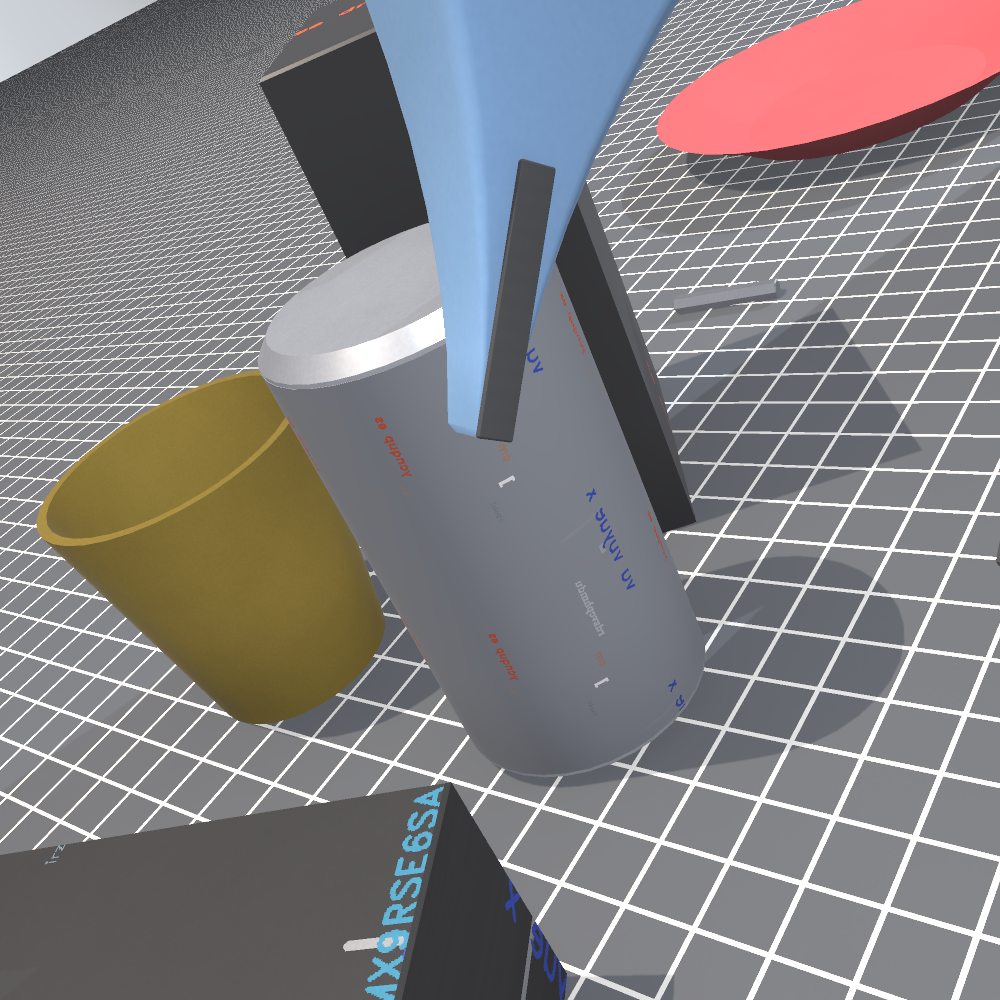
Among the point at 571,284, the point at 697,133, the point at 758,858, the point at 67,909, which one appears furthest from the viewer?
the point at 697,133

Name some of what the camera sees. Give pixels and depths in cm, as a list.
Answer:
- plate (840,81): 59.1 cm
- can (491,526): 23.0 cm

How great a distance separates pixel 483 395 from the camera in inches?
4.59

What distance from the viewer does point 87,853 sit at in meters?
0.221

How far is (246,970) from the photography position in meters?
0.181

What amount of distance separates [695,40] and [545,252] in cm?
74.7

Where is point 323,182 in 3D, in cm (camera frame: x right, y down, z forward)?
(-4.4, -7.9, 28.1)

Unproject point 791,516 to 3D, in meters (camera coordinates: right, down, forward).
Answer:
(0.083, 0.005, 0.321)

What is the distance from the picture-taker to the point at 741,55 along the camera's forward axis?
0.633 meters

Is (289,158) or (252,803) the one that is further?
(289,158)

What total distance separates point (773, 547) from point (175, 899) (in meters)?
0.184

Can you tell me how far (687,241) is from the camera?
510mm

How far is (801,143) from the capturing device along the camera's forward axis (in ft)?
1.597

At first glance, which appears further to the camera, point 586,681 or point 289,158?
point 289,158

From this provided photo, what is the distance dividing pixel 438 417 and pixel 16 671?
0.928ft

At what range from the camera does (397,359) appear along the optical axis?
209 mm

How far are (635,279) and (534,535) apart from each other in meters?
0.290

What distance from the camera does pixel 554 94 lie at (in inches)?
4.54
